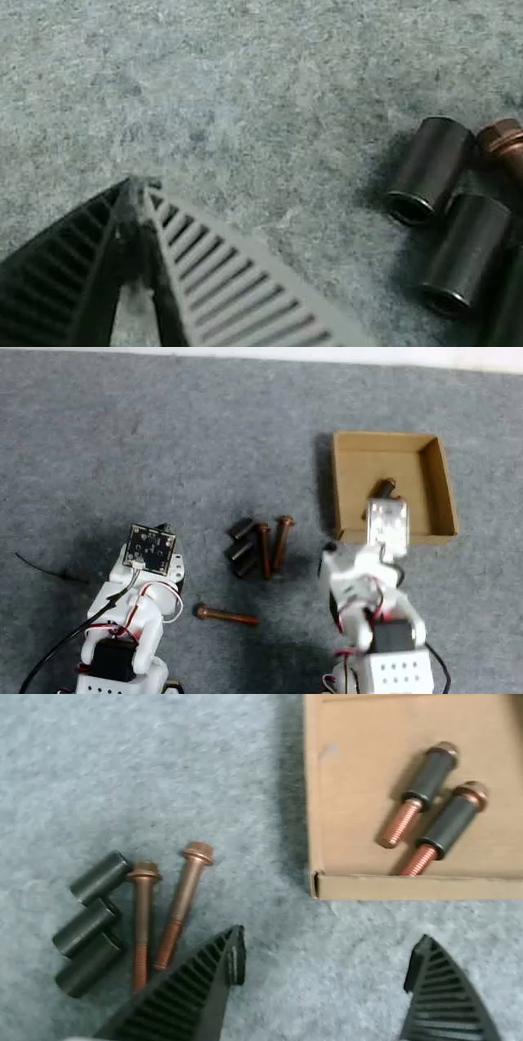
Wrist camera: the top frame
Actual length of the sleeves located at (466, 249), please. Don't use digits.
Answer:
Four centimetres.
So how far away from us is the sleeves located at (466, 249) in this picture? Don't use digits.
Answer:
Nineteen centimetres.
